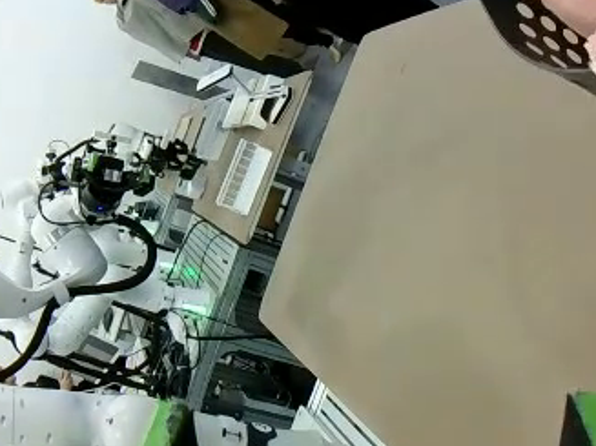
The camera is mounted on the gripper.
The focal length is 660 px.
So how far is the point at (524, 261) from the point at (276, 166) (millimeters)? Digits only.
1509
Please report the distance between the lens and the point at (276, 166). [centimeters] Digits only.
207.9
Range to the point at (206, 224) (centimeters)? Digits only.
266.6
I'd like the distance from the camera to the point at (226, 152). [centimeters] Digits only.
257.1
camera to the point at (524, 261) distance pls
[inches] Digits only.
24.1
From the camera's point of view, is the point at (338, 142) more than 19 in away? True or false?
True.
